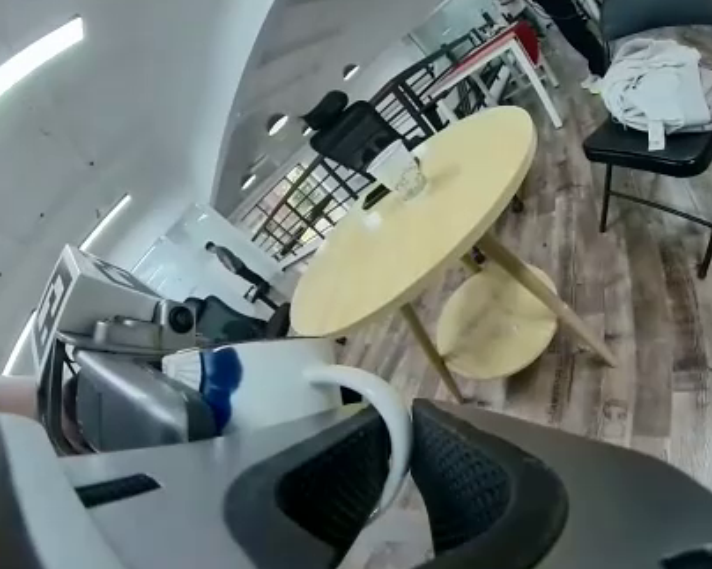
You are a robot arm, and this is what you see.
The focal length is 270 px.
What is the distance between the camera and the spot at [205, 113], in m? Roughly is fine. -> approximately 2.96 meters
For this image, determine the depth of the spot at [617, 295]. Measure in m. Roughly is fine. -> approximately 0.61 meters
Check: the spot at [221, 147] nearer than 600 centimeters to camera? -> yep
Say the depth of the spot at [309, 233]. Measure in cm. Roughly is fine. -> approximately 487 centimeters
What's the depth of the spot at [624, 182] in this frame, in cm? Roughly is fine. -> approximately 77 centimeters
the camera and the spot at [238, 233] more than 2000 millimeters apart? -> yep
